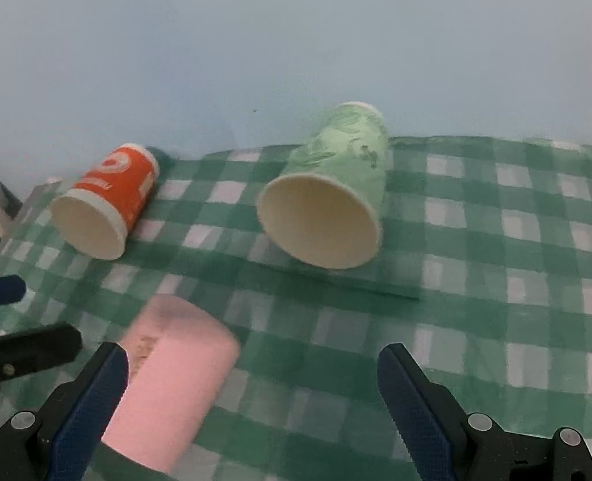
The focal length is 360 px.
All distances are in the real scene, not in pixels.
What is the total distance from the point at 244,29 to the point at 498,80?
23.2 cm

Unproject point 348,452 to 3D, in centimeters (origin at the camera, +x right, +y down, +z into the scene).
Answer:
(3.5, 12.6, 18.6)

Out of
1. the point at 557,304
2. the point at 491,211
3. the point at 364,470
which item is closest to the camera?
the point at 364,470

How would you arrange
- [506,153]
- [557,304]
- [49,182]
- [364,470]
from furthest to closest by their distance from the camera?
[49,182] > [506,153] > [557,304] > [364,470]

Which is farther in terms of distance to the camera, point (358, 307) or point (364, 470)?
point (358, 307)

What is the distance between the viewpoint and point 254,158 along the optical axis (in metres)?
0.37

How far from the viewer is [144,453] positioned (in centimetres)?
15.3

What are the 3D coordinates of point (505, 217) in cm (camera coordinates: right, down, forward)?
(17.7, -2.1, 26.3)

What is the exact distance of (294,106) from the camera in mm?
335

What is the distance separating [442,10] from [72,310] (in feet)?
1.41

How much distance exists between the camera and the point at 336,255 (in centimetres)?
26.6

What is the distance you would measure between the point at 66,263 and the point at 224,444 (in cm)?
27.5

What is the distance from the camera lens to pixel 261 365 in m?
0.23

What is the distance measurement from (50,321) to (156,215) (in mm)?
160

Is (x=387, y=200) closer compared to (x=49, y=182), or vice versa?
(x=387, y=200)

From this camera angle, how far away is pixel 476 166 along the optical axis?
0.990 ft

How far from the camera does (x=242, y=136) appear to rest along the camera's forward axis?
0.37m

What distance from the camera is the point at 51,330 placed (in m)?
0.12

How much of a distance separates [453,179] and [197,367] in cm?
26.2

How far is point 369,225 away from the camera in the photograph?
22.7 centimetres

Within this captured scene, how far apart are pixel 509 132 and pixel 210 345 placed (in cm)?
33.6

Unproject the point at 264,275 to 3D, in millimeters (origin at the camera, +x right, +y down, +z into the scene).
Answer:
(-25, 28, 278)

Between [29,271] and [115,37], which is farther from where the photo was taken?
[29,271]
